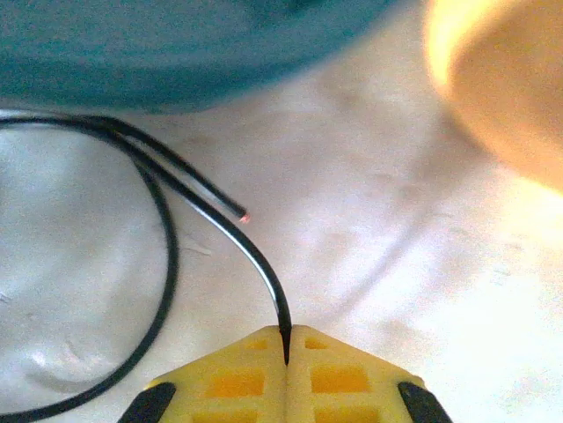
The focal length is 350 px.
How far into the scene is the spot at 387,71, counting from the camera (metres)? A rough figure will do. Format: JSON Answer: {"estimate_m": 0.11}
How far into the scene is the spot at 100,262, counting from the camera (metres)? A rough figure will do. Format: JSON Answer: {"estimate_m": 0.10}
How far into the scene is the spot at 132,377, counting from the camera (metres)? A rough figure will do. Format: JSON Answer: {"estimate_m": 0.10}
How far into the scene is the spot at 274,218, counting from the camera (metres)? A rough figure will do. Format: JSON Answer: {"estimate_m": 0.11}
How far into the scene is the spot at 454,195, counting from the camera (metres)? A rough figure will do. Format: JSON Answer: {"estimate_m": 0.12}
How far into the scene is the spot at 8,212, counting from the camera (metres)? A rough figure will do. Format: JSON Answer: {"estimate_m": 0.09}
